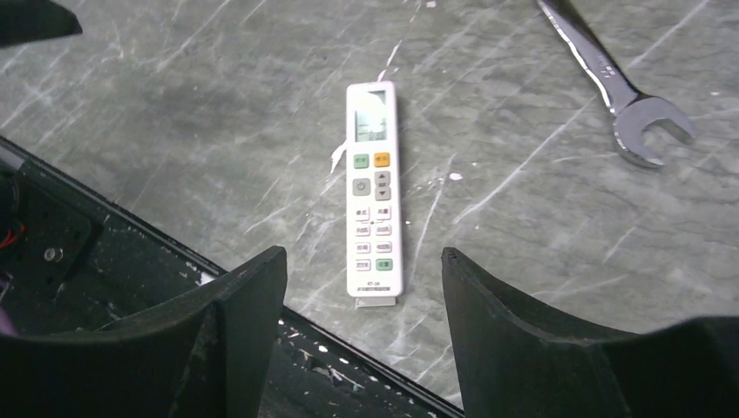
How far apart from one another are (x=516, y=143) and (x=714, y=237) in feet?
0.419

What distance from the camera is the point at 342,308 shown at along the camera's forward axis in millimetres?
259

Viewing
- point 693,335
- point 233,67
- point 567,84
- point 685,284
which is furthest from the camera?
point 233,67

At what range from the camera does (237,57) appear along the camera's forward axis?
322 millimetres

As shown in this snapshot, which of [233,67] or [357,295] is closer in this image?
[357,295]

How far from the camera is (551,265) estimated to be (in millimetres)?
238

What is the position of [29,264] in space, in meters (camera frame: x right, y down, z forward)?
(-0.286, 0.047, 0.309)

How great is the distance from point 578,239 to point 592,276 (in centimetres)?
2.4

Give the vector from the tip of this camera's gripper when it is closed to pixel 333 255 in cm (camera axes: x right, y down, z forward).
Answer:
(-2.5, 1.6, 11.9)

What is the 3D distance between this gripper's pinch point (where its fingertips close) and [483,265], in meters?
0.124

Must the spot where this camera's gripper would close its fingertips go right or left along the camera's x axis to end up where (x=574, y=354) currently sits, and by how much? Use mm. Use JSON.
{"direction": "right", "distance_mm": 31}

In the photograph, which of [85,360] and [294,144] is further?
[294,144]

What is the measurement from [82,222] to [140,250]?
0.058 metres

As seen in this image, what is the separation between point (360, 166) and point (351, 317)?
4.01 inches

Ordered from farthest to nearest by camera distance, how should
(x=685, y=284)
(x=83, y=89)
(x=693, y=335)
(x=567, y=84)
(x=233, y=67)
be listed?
(x=83, y=89)
(x=233, y=67)
(x=567, y=84)
(x=685, y=284)
(x=693, y=335)

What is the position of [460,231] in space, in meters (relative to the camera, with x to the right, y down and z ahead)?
(0.056, 0.016, 0.254)

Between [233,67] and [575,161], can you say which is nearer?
[575,161]

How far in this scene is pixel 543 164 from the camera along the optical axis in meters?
0.252

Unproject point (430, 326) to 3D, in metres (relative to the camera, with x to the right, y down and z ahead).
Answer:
(0.035, 0.077, 0.245)

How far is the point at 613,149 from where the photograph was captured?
0.804 ft

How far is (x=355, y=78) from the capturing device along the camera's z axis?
0.966 ft

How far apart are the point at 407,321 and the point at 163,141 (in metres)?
0.250

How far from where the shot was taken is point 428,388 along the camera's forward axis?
237mm

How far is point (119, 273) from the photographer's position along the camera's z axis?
0.297 m

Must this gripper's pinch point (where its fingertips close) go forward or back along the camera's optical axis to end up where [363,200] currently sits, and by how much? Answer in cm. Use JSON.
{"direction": "forward", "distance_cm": 10.1}

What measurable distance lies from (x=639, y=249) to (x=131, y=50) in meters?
0.442

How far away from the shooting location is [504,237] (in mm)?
247
